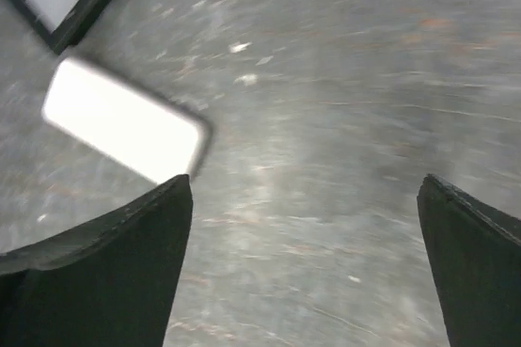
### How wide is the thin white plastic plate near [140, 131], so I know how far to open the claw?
5.6 cm.

